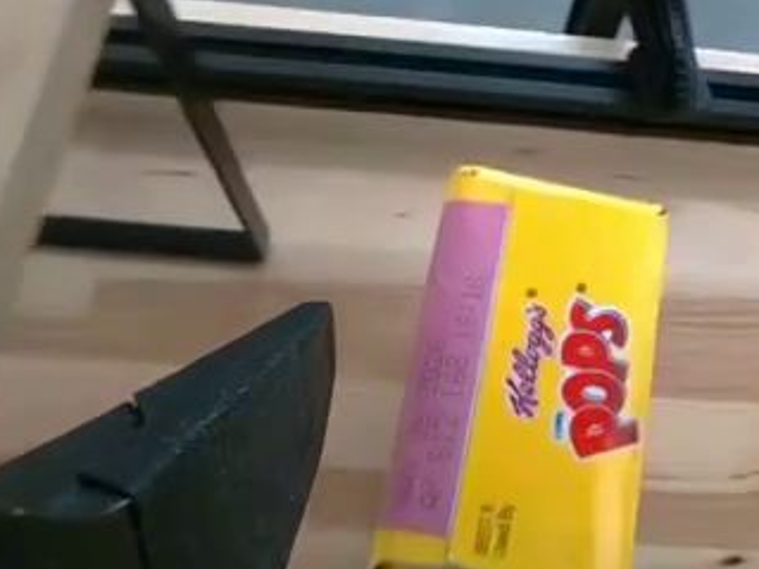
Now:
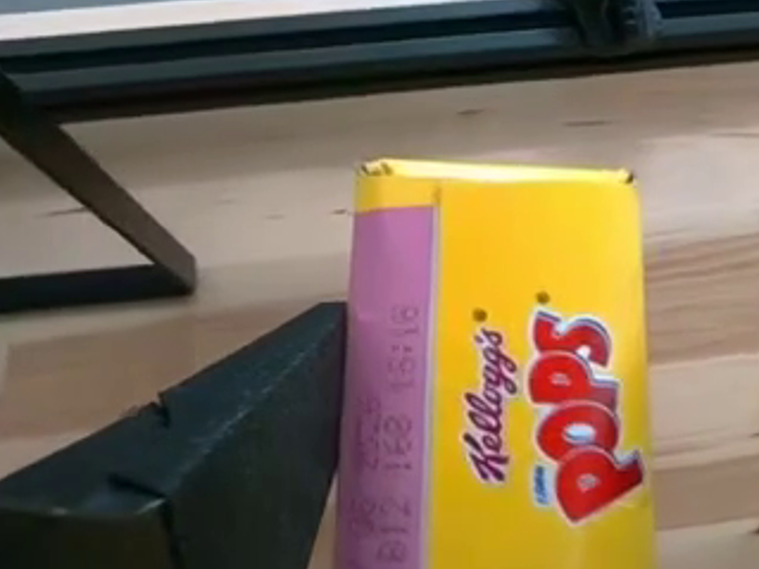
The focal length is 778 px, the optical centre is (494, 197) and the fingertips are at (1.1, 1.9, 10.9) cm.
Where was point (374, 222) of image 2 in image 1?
[459, 210]
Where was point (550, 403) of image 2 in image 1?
[575, 367]
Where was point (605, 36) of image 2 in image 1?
[657, 104]
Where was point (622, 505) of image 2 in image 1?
[618, 455]
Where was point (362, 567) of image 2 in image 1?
[414, 463]
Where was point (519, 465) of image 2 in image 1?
[545, 408]
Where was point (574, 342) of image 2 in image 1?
[600, 325]
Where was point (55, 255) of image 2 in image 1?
[160, 209]
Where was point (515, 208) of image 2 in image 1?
[571, 217]
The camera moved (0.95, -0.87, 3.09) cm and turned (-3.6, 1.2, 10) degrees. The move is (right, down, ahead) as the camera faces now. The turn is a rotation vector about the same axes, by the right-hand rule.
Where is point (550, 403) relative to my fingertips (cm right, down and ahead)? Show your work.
In image 1: (575, 367)
Lens distortion: small
Corrected for the turn = (575, 367) rotated by (3.6, -1.2, -10) degrees = (582, 301)
Parallax in y = 301 - 403 = -102 px
Pixels from centre = 301 - 197 = 104 px
Depth = (focal length * move down - pixels from centre * move ahead) / parallax = (778 * (-0.87) - 104 * 3.09) / (-102) = (-676.86 - 321.36) / (-102) = -998.22 / (-102) = 9.8 cm
Right of the camera = (x - centre x) * depth / focal length = (550 - 494) * 9.8 / 778 = 0.7 cm
Down from the camera = (y - centre y) * depth / focal length = (403 - 197) * 9.8 / 778 = 2.6 cm
From the fingertips = (right, down, depth) - fingertips = (0.7, 2.6, 9.8) - (1.1, 1.9, 10.9) = (-0.4, 0.7, -1.1) cm
Is that point where the fingertips would close? yes
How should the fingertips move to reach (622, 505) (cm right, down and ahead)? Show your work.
In image 1: (618, 455)
Lens distortion: small
Corrected for the turn = (618, 455) rotated by (3.6, -1.2, -10) degrees = (637, 378)
Parallax in y = 378 - 505 = -127 px
Pixels from centre = 378 - 197 = 181 px
Depth = (focal length * move down - pixels from centre * move ahead) / parallax = (778 * (-0.87) - 181 * 3.09) / (-127) = (-676.86 - 559.29) / (-127) = -1236.15 / (-127) = 9.7 cm
Right of the camera = (x - centre x) * depth / focal length = (622 - 494) * 9.7 / 778 = 1.6 cm
Down from the camera = (y - centre y) * depth / focal length = (505 - 197) * 9.7 / 778 = 3.8 cm
From the fingertips = (right, down, depth) - fingertips = (1.6, 3.8, 9.7) - (1.1, 1.9, 10.9) = (0.5, 1.9, -1.2) cm
Is that point where the fingertips would close? maybe
